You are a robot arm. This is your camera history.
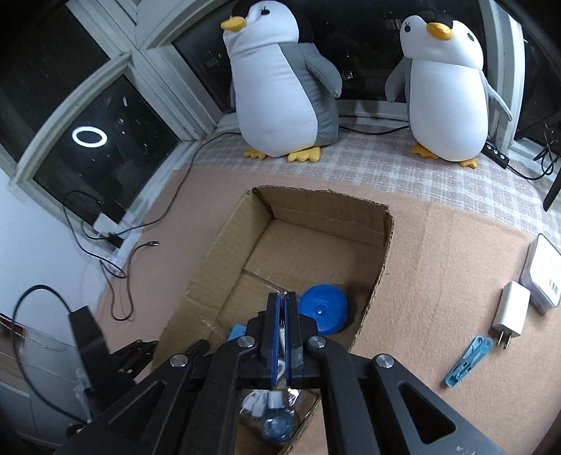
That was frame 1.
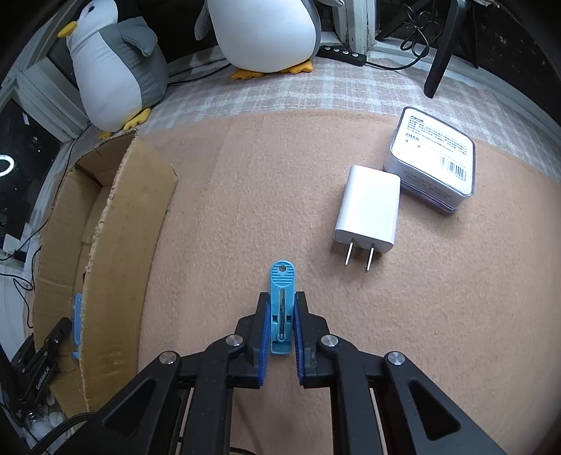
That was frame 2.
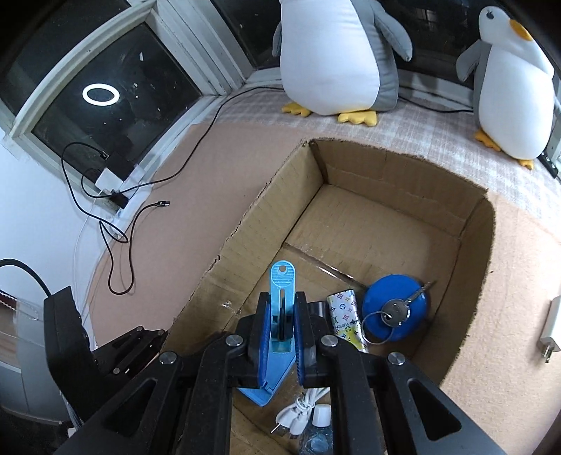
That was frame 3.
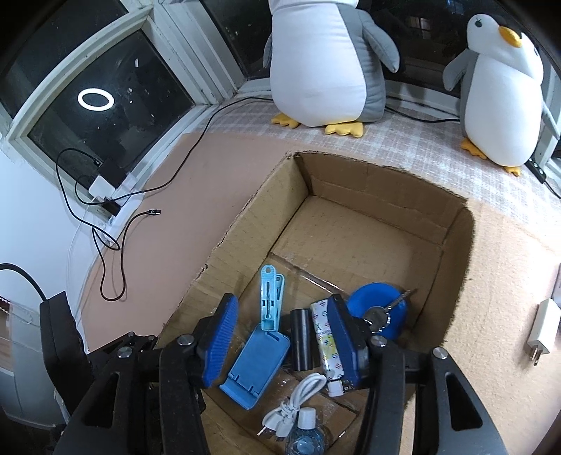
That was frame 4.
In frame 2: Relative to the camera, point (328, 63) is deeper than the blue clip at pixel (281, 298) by 10cm.
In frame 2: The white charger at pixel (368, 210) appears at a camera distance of 11cm.
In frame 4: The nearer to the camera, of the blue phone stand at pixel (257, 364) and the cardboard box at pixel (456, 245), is the cardboard box.
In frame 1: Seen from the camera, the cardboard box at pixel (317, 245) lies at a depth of 24cm.
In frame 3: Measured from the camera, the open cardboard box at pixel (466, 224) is 13cm away.
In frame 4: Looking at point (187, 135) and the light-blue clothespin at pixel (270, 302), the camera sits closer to the light-blue clothespin at pixel (270, 302).
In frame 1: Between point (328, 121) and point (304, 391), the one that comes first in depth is point (304, 391).
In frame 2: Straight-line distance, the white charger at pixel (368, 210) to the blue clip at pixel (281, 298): 7cm.
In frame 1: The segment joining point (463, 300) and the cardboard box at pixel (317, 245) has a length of 17cm.
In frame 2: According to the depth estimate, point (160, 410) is 4cm from the camera.
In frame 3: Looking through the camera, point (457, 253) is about 14cm away.
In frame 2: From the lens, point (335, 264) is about 13cm away.
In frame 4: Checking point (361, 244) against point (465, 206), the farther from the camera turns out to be point (361, 244).
